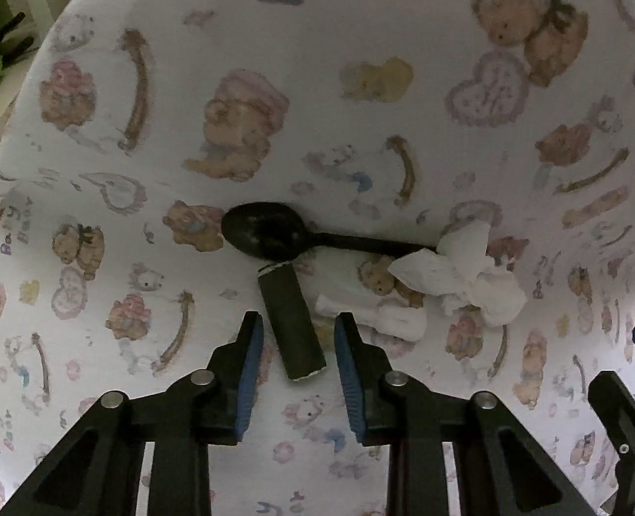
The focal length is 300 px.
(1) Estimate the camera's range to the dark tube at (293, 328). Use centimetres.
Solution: 12.4cm
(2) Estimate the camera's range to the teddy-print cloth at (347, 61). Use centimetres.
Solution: 6.3cm
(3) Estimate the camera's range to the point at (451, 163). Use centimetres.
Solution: 9.7cm
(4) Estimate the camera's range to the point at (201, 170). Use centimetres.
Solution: 9.8cm
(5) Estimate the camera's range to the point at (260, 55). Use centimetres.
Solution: 6.0cm
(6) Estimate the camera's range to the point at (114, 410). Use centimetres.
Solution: 5.6cm
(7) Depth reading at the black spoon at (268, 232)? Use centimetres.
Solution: 13.1cm
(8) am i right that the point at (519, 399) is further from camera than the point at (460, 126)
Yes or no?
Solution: yes
